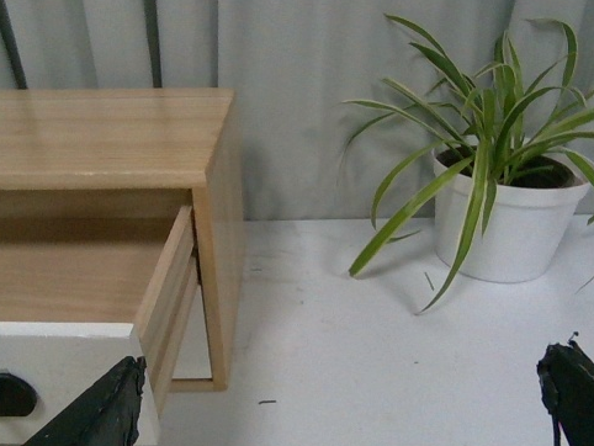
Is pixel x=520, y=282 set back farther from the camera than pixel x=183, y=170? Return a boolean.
True
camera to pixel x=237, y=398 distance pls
Depth: 42.6 cm.
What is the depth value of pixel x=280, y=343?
Roughly 49.3 cm.
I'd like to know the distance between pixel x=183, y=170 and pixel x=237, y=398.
About 21.4 cm, straight-line.
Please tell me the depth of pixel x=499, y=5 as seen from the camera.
I'd estimate 59.8 cm.
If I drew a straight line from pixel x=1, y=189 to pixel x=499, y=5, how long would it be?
About 56.6 cm apart.
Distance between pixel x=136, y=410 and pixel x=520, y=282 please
~57.6 cm
